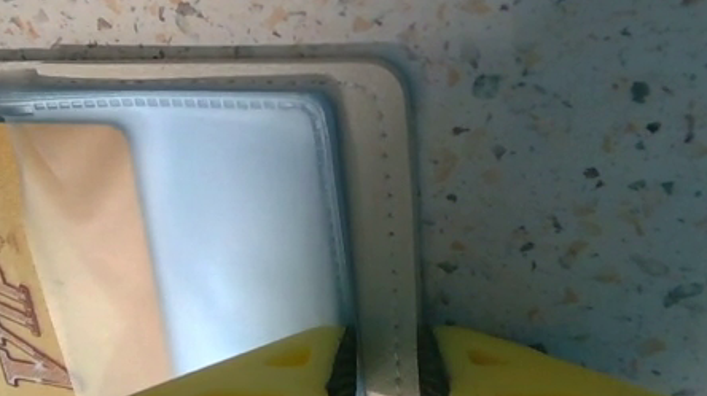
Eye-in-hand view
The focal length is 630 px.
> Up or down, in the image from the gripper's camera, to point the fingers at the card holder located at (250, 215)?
up
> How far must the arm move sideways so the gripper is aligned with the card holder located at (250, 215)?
left: 2.0 centimeters
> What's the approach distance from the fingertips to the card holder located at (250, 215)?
about 0.7 centimeters
